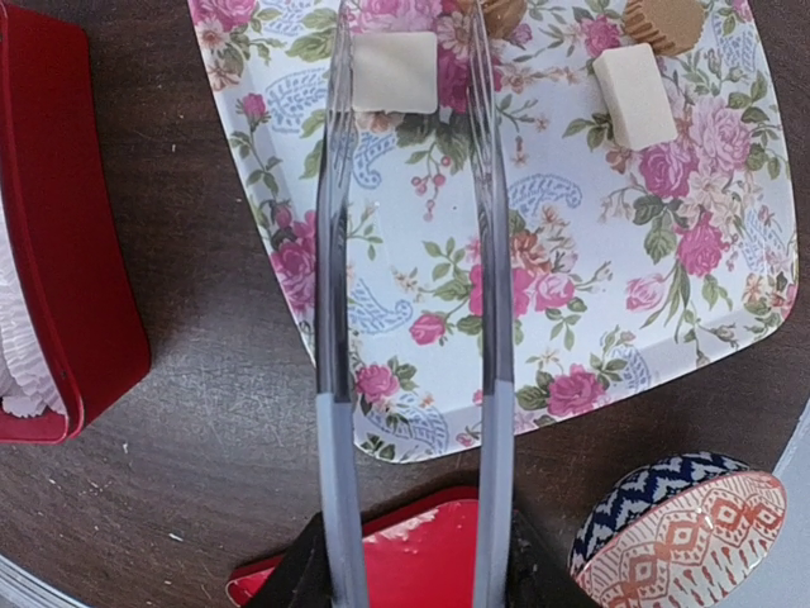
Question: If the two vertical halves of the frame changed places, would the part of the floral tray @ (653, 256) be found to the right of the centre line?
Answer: no

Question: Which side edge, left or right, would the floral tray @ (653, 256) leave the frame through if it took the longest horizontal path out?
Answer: left

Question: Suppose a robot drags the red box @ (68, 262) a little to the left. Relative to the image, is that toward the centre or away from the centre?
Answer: away from the centre

